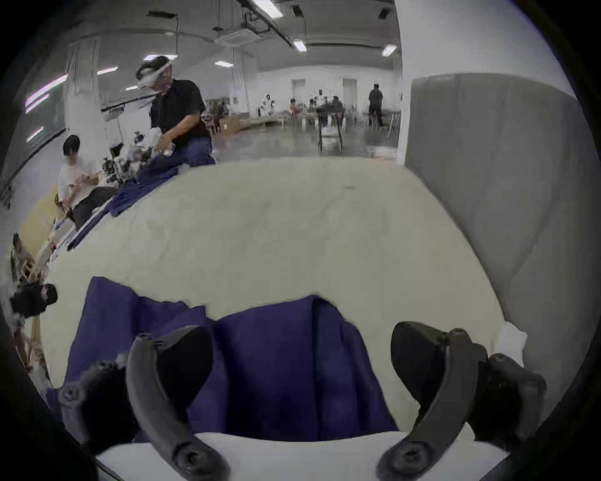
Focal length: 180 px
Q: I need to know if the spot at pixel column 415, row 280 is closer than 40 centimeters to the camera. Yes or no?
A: Yes.
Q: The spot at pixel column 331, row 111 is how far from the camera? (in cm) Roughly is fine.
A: 213
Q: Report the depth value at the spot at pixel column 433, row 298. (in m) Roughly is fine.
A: 0.21
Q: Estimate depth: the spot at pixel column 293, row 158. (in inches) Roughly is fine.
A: 28
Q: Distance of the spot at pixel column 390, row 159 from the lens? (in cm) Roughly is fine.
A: 215
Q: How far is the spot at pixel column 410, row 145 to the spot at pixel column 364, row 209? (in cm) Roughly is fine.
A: 45
